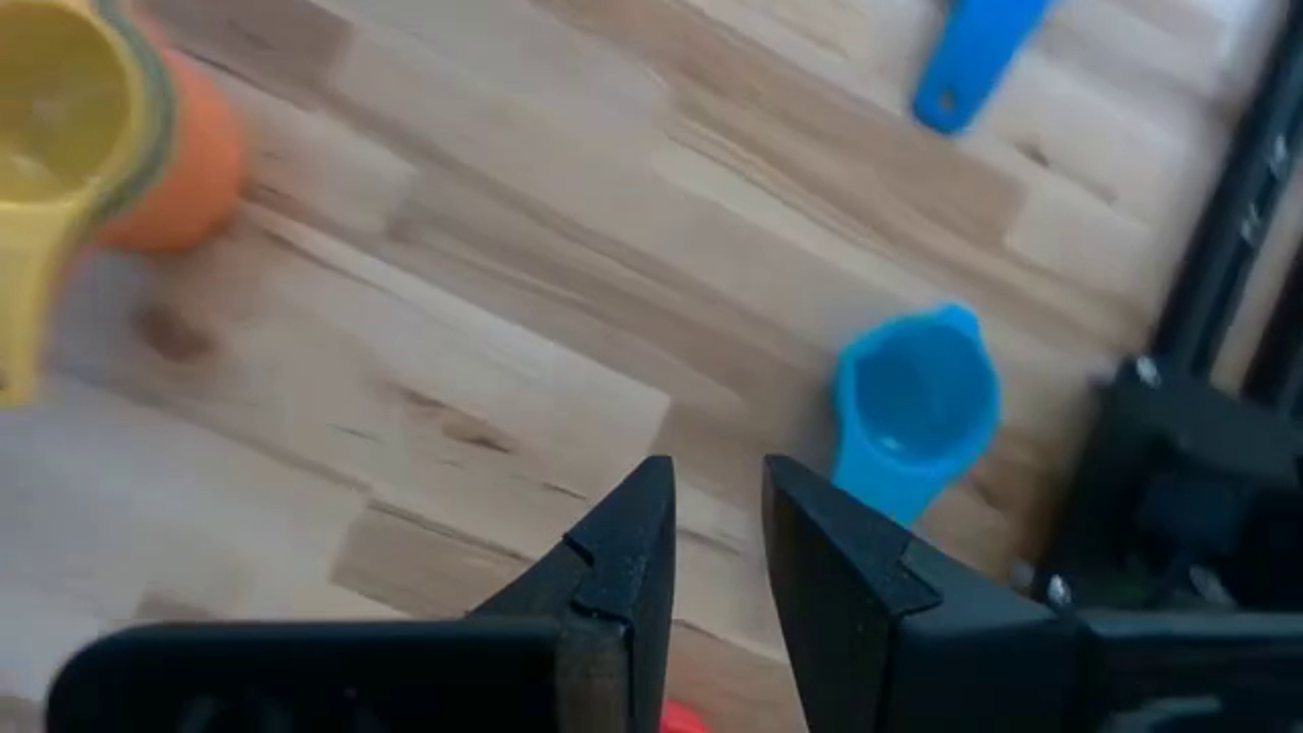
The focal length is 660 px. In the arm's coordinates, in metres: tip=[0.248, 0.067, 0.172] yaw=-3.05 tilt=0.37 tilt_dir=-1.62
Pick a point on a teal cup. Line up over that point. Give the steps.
Teal cup: at (915, 410)
Where the gripper would land: (664, 413)
Error right in the image ≈ 0.115 m
Error up in the image ≈ 0.002 m
Image right, in the arm's axes = (cos(yaw), sin(yaw)) = (cos(-3.05), sin(-3.05)) = (-0.996, -0.091)
Image up, in the arm's axes = (-sin(yaw), cos(yaw)) = (0.091, -0.996)
Move = error right × image right + error up × image up = 0.115 × (-0.996, -0.091) + 0.002 × (0.091, -0.996) = (-0.114, -0.012) m
New position = tip + move = (0.248, 0.067) + (-0.114, -0.012) = (0.134, 0.055) m
Length of the move = √((-0.114)² + (-0.012)²) = 0.115 m
Lined up before moving (within 0.02 m)? 0.115 ≥ 0.02, so no
